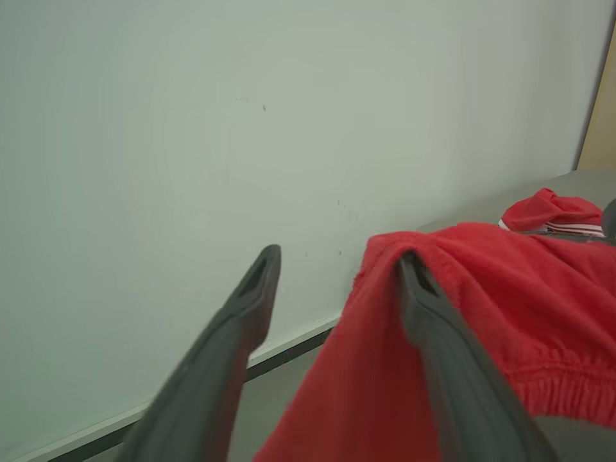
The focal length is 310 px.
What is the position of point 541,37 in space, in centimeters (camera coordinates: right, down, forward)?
(68.2, -57.2, 84.6)

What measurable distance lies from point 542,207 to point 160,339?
70.8 centimetres

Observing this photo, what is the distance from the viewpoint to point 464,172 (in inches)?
35.33

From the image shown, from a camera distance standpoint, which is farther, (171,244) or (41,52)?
(171,244)

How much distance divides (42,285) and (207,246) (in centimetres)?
24.4

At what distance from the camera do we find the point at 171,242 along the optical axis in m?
0.551

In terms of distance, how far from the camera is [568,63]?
0.975m

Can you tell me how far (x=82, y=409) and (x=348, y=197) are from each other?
2.157 ft

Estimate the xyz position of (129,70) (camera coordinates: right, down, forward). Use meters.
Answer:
(-0.244, -0.221, 0.449)

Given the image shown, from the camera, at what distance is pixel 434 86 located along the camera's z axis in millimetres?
727

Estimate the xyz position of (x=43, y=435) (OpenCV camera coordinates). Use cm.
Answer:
(-46.4, 35.7, 53.6)

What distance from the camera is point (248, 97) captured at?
0.538m

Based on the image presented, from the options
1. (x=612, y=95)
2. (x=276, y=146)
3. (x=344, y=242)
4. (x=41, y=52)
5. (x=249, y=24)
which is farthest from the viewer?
(x=612, y=95)

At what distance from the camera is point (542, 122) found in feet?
3.365

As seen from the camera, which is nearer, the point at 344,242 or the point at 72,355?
the point at 72,355

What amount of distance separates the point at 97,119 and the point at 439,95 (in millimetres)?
706

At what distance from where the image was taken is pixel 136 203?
50.7 cm

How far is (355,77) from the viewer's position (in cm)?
62.3

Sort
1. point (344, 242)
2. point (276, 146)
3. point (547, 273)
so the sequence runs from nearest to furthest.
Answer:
point (547, 273) → point (276, 146) → point (344, 242)

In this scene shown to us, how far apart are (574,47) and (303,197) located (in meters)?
1.098

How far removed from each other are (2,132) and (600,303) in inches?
23.66

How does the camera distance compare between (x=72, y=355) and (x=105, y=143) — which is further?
(x=72, y=355)

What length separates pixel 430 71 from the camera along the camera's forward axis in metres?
0.707
